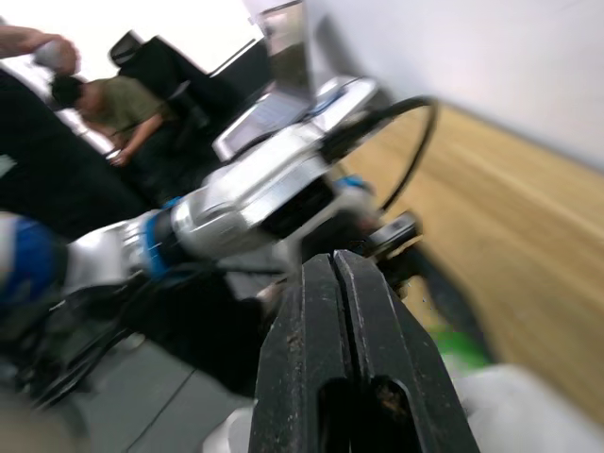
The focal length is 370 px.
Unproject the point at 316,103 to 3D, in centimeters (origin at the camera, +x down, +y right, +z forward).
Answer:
(-28.9, 3.8, 88.3)

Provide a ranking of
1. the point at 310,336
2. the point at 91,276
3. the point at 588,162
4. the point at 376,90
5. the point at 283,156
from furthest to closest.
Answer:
the point at 376,90 > the point at 588,162 > the point at 91,276 > the point at 283,156 > the point at 310,336

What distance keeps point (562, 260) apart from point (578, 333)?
7.0cm

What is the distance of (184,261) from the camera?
286 mm

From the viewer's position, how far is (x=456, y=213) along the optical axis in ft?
1.38

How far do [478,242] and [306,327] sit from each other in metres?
0.37

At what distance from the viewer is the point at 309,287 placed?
0.07 metres

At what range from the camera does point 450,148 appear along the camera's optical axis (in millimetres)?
499

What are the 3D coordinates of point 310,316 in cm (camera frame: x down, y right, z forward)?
(1.7, 0.2, 6.8)

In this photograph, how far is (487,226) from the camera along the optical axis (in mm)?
388

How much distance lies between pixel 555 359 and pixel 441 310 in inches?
7.39

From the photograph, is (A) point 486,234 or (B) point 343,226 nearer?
(B) point 343,226

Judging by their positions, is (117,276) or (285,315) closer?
(285,315)

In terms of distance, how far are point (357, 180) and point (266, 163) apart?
5.1 cm

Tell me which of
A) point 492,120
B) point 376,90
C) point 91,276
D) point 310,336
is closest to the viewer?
point 310,336

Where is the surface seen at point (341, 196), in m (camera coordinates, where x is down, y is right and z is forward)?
(-0.014, 0.021, 0.190)

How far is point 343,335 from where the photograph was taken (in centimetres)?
6.6

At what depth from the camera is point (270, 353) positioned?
65 millimetres

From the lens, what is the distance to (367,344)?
6.2cm

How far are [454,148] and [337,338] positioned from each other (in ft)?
1.61

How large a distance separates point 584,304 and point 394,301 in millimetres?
311

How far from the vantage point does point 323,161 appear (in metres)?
0.18

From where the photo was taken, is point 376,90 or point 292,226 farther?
point 376,90
